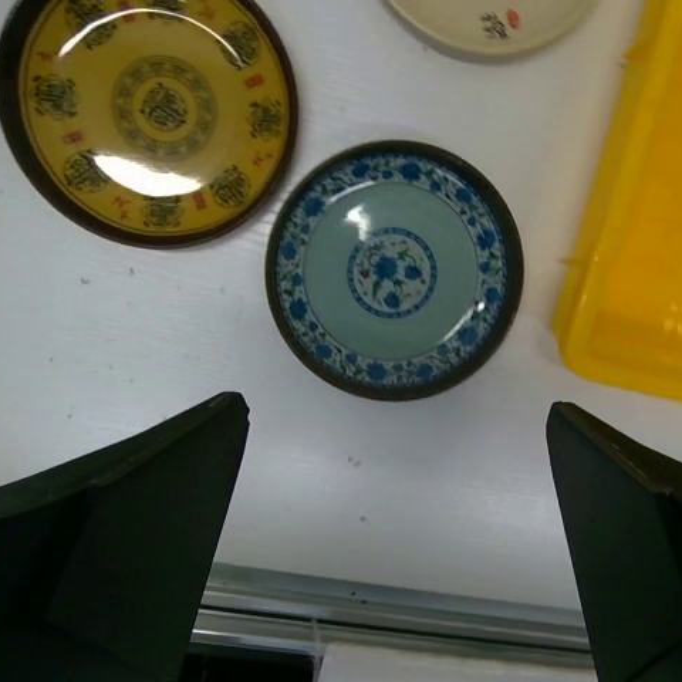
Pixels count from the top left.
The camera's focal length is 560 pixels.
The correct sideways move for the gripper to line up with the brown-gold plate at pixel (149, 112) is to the left.
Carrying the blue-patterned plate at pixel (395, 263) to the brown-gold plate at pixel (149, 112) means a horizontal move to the left in the frame.
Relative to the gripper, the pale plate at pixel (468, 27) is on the right.
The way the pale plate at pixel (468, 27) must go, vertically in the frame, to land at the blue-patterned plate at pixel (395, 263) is down.
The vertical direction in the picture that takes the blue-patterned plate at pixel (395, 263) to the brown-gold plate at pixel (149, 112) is up.
